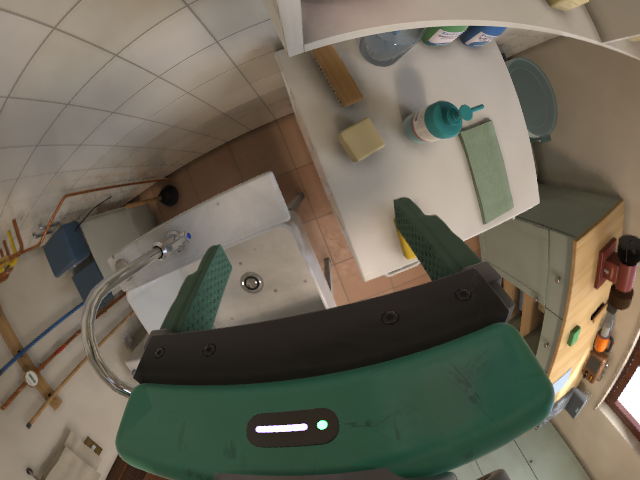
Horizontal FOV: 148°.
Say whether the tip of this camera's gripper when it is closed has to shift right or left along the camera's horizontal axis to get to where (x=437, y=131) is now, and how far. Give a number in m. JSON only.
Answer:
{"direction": "right", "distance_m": 0.204}

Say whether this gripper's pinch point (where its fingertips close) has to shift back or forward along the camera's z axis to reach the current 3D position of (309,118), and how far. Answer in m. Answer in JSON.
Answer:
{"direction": "forward", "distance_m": 0.319}

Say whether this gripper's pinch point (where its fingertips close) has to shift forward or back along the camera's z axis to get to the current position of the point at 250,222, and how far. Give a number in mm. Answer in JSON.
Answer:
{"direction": "forward", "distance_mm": 366}

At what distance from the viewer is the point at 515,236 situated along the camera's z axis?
997mm

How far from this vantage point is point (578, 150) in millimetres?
748

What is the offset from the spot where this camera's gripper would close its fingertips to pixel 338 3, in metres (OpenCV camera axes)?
(0.025, -0.225, 0.009)

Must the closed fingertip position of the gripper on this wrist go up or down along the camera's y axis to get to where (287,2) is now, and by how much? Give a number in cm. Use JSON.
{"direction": "up", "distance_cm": 14.9}

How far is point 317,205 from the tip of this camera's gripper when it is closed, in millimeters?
1235

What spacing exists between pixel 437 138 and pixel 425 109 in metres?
0.056

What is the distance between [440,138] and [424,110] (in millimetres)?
57

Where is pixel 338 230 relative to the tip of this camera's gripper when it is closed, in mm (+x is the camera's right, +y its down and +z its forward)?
(114, -51, 1264)

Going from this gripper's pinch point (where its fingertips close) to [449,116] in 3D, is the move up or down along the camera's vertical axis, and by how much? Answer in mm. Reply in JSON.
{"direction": "up", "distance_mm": 194}

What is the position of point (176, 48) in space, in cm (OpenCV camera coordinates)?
(-27.7, -36.9, 32.0)

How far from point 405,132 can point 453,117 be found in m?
0.157

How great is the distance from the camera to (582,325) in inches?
27.40

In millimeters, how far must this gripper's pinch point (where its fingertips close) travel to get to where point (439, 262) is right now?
83

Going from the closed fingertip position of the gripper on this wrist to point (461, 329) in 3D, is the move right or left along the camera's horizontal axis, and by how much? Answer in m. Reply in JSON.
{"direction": "right", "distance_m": 0.040}

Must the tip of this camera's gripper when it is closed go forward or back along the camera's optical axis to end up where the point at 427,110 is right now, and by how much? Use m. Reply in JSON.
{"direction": "forward", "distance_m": 0.205}

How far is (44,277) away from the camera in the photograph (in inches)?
29.87

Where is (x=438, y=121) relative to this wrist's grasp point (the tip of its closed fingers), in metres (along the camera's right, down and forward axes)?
(0.203, -0.192, 0.193)
